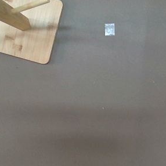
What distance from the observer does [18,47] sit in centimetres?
57.3

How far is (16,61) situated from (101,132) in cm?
28.2

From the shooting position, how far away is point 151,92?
22.68 inches

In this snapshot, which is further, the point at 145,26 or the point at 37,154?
the point at 37,154

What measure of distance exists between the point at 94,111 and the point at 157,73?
19.2cm

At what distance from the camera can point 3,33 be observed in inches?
22.53

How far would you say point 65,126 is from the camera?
23.28 inches

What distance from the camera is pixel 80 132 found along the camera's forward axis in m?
0.59

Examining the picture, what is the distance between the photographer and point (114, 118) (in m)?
0.58

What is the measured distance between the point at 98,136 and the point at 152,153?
0.16 metres

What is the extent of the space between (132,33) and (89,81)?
16.1cm

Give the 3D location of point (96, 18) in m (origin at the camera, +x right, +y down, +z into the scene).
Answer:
(0.035, -0.160, 0.566)

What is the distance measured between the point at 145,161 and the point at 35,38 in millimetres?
432

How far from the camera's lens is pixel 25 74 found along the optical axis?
22.98 inches

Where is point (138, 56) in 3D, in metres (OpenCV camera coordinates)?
(0.142, -0.067, 0.570)

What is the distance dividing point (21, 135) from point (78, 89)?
19.3cm

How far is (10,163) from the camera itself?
60.5 cm

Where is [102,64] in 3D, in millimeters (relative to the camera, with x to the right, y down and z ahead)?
(50, -48, 575)

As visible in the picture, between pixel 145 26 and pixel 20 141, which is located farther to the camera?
pixel 20 141

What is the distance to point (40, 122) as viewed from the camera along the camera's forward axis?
0.59 metres
